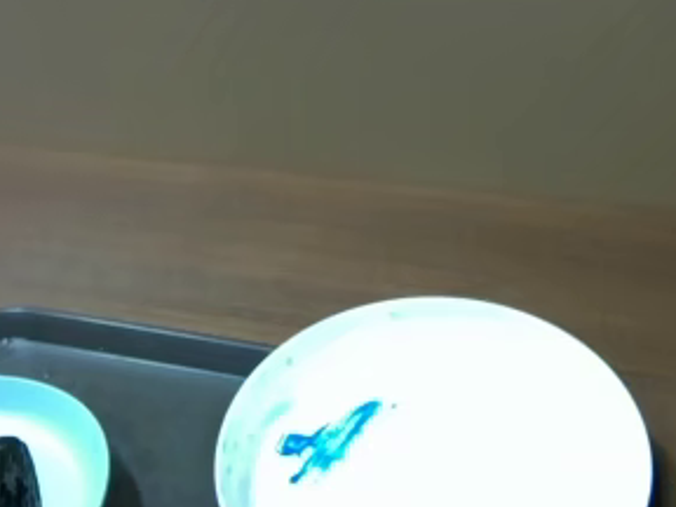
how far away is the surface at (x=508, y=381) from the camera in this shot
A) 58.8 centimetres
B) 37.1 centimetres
B) 37.1 centimetres
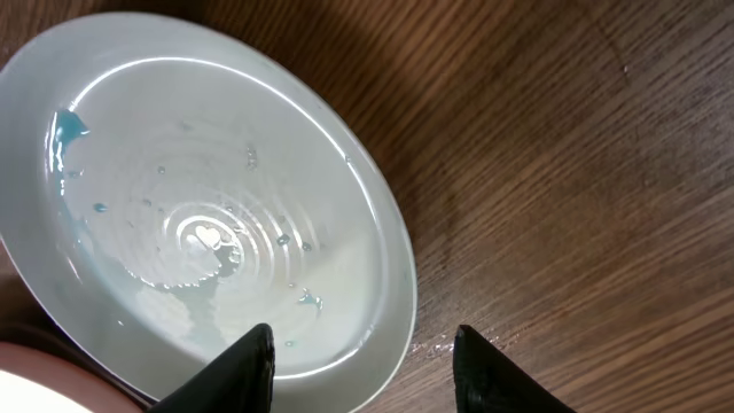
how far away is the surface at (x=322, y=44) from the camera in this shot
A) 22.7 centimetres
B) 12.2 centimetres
B) 12.2 centimetres
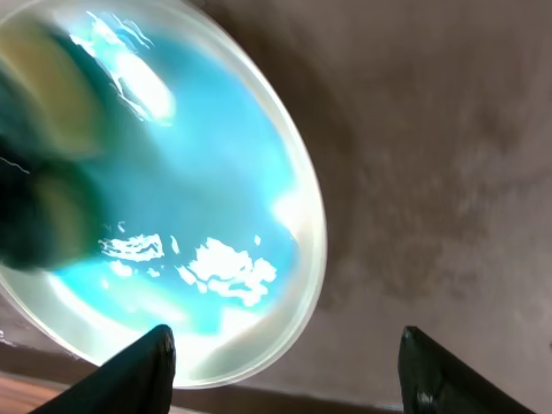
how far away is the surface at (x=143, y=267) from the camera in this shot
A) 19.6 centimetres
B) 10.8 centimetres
A) 19.6 centimetres
